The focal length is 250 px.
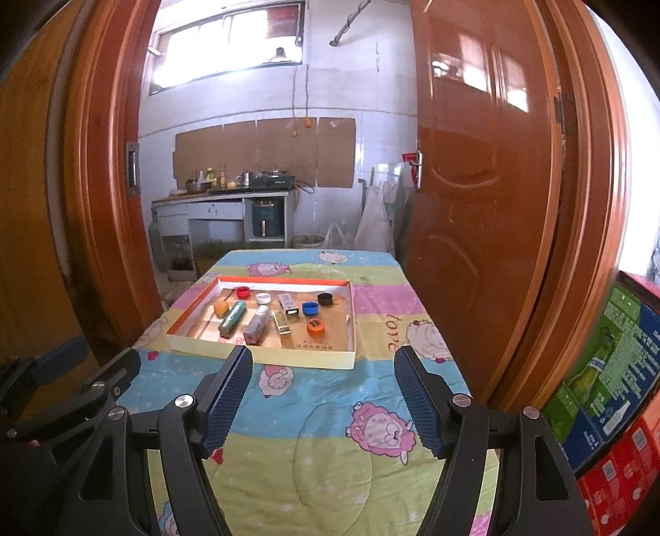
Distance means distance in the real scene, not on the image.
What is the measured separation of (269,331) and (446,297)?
0.71m

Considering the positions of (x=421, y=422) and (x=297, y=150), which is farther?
(x=297, y=150)

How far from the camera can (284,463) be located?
0.21m

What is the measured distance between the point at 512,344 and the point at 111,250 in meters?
0.89

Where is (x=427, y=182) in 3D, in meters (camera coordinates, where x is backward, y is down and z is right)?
(-0.998, -0.440, 0.446)

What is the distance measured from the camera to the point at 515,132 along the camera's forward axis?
408mm

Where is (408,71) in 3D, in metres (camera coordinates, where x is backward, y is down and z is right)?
(-1.705, -2.003, 0.792)

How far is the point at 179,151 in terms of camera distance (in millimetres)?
2031

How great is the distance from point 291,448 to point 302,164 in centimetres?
226.1

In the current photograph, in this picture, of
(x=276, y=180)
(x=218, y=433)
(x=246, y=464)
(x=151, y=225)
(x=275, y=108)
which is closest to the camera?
(x=218, y=433)

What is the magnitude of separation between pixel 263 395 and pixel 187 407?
258 millimetres

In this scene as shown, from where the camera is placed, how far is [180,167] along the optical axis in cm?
209.4

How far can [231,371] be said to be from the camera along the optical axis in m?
0.09

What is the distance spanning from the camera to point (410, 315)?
482mm

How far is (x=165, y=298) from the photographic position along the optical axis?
1281 mm

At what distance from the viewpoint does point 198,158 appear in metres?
2.07

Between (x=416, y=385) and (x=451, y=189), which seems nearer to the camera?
(x=416, y=385)

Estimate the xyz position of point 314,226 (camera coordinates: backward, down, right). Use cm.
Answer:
(-230.8, -51.1, -9.9)

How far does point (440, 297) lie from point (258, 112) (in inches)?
85.76

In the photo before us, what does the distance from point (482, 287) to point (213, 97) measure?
2.67 meters

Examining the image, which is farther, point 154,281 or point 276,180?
point 276,180

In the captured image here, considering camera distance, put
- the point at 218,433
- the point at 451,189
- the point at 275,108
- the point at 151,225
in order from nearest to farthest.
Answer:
the point at 218,433 < the point at 451,189 < the point at 275,108 < the point at 151,225

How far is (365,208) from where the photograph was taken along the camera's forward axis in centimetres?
179.3
